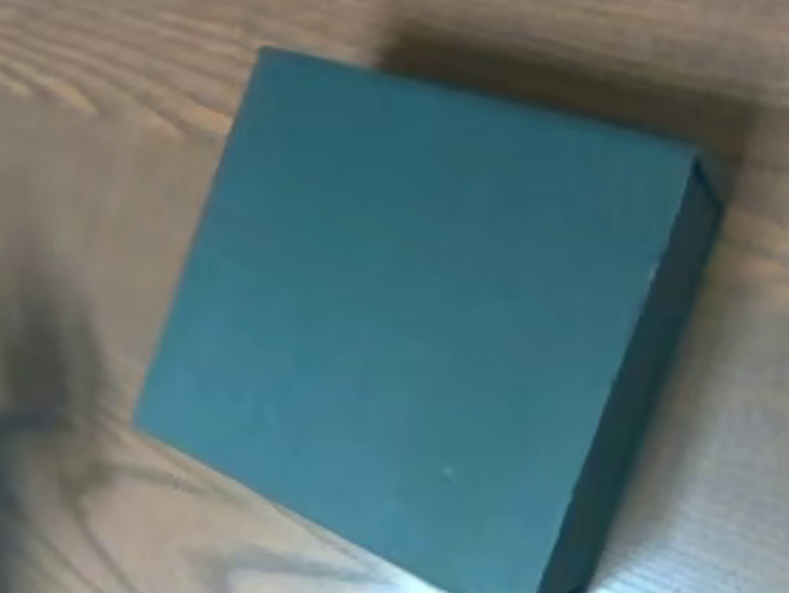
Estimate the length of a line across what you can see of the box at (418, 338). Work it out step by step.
Actual size ~ 17.9 cm
Edges: (348, 536), (502, 103)
Apparent size = sqrt((502 - 348)**2 + (536 - 103)**2) = 460 px
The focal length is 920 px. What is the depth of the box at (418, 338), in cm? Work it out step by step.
Depth = focal length * actual size / apparent size = 920 * 17.9 / 460 = 35.8 cm
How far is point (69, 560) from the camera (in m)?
0.53
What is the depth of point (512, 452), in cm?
33.7
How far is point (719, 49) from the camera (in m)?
0.40
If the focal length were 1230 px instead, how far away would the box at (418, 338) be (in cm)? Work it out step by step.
Depth = focal length * actual size / apparent size = 1230 * 17.9 / 460 = 47.9 cm
